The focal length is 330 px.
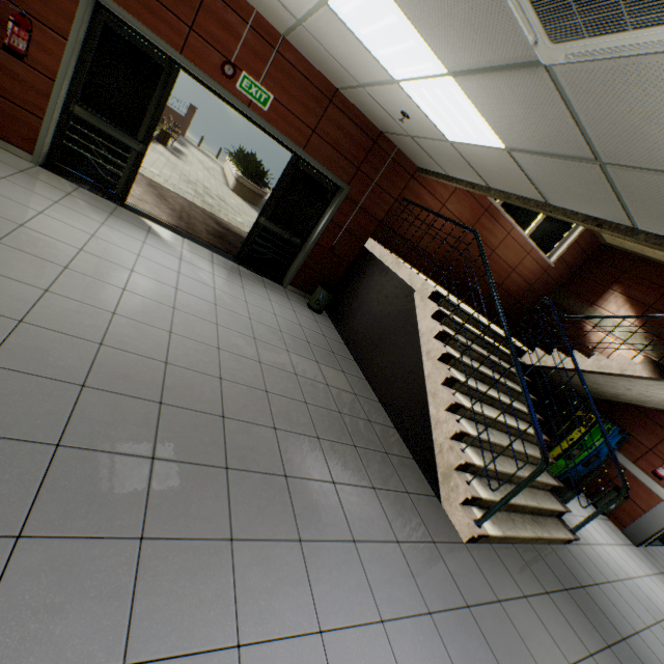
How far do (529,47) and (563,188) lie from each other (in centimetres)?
174

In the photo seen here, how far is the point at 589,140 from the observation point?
244cm

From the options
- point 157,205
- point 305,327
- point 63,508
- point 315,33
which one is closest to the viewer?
point 63,508

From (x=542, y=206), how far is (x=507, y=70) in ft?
6.89

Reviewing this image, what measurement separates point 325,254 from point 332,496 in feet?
15.9

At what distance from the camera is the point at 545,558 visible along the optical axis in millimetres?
4027

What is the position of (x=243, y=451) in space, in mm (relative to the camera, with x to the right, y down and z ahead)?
(-695, 938, 2600)

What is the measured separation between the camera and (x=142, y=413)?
2.34 metres

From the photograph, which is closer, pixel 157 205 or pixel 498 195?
pixel 498 195

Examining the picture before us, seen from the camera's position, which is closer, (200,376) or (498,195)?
(200,376)

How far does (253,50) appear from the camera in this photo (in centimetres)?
464

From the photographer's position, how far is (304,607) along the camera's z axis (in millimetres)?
1923

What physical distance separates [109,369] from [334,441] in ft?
6.94

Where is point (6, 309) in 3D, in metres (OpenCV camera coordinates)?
(-2.33, -0.16, 2.38)

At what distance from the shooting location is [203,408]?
2.73 metres

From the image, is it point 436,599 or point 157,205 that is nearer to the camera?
point 436,599

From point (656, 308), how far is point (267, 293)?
869cm

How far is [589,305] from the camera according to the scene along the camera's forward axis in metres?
8.62

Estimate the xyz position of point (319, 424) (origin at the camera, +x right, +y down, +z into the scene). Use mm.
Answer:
(-137, 982, 3510)

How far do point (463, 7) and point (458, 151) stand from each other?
237cm

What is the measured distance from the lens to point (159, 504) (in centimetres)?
191

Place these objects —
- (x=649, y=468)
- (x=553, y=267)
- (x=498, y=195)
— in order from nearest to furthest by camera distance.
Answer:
(x=498, y=195) → (x=649, y=468) → (x=553, y=267)

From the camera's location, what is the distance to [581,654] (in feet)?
9.87
